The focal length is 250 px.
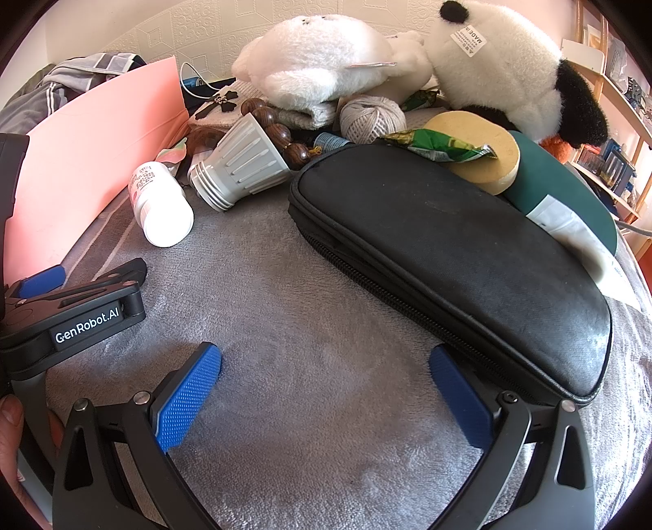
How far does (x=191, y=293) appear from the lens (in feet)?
0.42

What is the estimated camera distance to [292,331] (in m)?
0.11

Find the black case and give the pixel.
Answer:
(448,244)

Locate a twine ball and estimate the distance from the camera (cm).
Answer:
[369, 118], 17.1 cm

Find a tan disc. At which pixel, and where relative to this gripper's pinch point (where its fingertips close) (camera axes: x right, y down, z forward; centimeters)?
(485, 162), offset (12.0, -11.9, 2.0)

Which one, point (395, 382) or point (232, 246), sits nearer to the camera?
point (395, 382)

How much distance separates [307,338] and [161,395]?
68 millimetres

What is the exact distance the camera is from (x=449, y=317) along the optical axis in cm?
8.8

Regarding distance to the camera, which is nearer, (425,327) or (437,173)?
(425,327)

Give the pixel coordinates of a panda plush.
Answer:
(509, 69)

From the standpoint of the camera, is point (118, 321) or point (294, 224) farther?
point (294, 224)

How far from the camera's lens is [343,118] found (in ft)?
0.62

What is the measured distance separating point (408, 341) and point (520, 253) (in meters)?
0.07

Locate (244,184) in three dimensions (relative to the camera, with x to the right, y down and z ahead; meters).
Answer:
(-0.051, -0.055, 0.147)

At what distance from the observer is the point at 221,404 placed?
0.305ft

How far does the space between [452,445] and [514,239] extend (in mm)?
107

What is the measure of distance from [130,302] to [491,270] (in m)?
0.16

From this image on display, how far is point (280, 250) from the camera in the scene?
0.14 meters

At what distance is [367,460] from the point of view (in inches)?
3.10

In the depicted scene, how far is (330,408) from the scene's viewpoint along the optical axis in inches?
3.65

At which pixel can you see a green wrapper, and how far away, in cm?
(439, 146), 13.8 cm

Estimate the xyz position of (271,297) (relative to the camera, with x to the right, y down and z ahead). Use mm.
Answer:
(-27, 13, 125)
